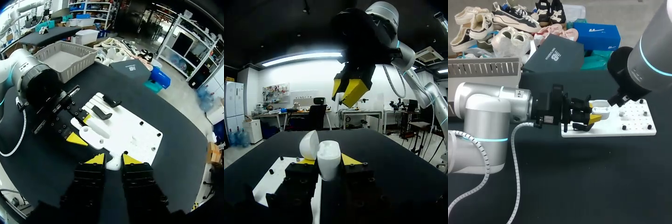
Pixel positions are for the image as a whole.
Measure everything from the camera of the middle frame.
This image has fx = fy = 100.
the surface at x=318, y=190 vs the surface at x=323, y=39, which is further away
When the surface at x=318, y=190 and the surface at x=323, y=39 are compared by camera distance, the farther is the surface at x=323, y=39.
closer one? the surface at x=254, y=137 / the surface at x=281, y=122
In the depth comparison of the surface at x=254, y=137 and the surface at x=281, y=122, the closer one is the surface at x=254, y=137.
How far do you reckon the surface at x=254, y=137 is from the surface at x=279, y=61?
The 3D distance between the surface at x=254, y=137 and the surface at x=279, y=61 comes to 7.9 ft.
